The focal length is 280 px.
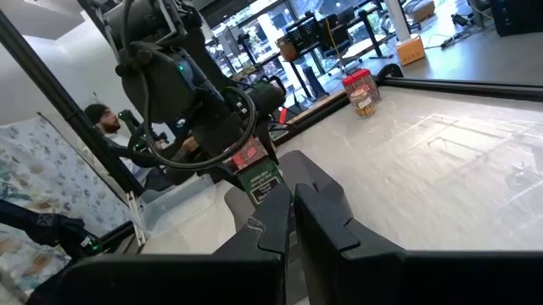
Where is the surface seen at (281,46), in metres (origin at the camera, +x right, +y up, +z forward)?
(0.127, 1.224, 3.178)

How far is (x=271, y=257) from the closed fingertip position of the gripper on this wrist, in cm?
5.4

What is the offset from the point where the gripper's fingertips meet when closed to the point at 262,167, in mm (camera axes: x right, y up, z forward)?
(-19, 2, 187)

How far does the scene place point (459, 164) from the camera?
341 mm

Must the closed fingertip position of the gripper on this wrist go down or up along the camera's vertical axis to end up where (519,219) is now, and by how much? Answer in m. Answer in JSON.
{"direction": "down", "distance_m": 0.042}

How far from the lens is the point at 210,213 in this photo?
1.990ft

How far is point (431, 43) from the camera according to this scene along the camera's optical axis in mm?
3792

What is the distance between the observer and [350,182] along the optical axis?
0.43 metres

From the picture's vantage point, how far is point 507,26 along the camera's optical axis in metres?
2.90

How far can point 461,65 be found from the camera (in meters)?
2.84

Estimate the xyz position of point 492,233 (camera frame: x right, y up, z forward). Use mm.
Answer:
(201, -73, 246)

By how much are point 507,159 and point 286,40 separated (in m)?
3.15

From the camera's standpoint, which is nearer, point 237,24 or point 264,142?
point 264,142

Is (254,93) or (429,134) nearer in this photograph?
(254,93)

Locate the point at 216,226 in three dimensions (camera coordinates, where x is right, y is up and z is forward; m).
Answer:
(-0.104, -0.145, 0.536)

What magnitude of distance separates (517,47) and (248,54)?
2.63 metres

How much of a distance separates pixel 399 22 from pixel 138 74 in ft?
12.88

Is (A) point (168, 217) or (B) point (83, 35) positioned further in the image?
(B) point (83, 35)

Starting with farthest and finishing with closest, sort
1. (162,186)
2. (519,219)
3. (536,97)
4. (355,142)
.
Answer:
(162,186)
(355,142)
(536,97)
(519,219)

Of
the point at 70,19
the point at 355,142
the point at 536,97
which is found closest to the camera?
the point at 536,97

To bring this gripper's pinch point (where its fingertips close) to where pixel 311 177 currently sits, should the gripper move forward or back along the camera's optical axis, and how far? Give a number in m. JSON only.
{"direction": "forward", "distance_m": 0.207}

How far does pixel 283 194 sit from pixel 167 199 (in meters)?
0.67

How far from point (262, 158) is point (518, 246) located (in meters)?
0.24

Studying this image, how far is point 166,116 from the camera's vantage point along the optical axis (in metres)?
0.28

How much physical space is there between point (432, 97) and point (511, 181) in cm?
29.9

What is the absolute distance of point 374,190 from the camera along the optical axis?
1.261 ft

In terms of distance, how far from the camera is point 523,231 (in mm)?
234
